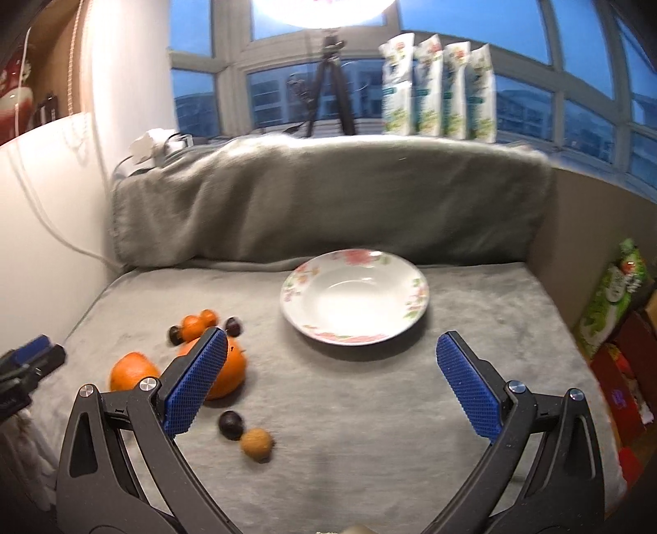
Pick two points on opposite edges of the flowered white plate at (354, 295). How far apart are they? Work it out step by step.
True size ~ 18.0 cm
Edges: (280, 303), (427, 291)
Apparent size = sqrt((427 - 280)**2 + (303 - 291)**2) = 147 px
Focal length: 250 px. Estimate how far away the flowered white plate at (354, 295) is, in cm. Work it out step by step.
Depth = focal length * true size / apparent size = 250 * 18.0 / 147 = 30.6 cm
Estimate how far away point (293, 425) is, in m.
0.19
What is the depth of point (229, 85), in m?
0.85
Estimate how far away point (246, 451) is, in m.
0.15
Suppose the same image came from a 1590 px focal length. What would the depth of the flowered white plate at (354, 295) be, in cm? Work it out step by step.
Depth = focal length * true size / apparent size = 1590 * 18.0 / 147 = 194.7 cm
